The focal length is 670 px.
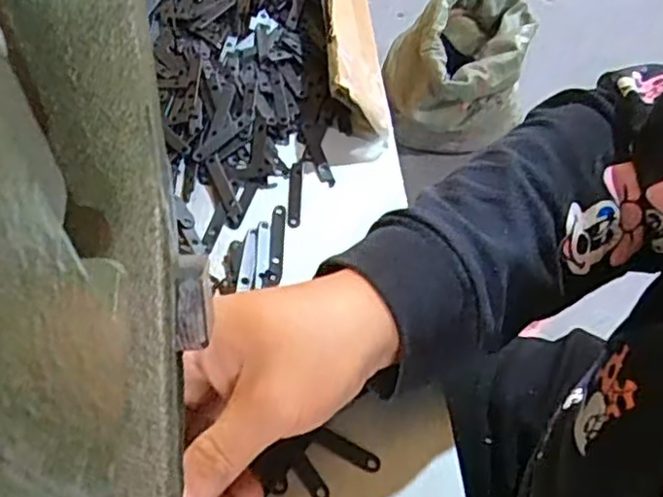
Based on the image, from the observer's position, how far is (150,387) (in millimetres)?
171

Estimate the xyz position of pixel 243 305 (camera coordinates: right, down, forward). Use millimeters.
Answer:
(-36, 23, 277)

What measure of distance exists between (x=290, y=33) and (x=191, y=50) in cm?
7.8

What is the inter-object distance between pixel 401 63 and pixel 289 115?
3.025 feet

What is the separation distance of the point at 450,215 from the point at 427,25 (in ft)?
3.532

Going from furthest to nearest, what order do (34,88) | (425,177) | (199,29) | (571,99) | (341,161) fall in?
1. (425,177)
2. (199,29)
3. (341,161)
4. (571,99)
5. (34,88)

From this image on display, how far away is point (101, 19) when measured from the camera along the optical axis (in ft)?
0.441

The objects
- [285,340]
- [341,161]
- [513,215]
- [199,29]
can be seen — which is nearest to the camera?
[285,340]

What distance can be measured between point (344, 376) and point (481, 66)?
3.548 feet

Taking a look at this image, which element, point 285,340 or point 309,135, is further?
point 309,135

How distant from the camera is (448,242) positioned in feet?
1.007

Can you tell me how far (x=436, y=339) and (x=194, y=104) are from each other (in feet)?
0.815

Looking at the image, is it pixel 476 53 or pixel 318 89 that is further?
pixel 476 53

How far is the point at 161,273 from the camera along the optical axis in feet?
0.524

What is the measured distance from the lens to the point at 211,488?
259mm

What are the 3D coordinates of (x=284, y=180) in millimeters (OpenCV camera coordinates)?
(-31, -45, 437)

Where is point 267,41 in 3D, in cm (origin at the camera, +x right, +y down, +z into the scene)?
(-4.9, -15.9, 50.2)

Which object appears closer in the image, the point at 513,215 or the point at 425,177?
the point at 513,215

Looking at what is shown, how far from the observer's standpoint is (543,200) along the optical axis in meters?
0.328

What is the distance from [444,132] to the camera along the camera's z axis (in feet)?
4.555

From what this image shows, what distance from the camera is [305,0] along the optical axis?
1.716 feet

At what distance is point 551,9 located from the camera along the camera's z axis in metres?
1.770

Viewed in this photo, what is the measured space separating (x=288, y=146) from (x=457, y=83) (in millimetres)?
880
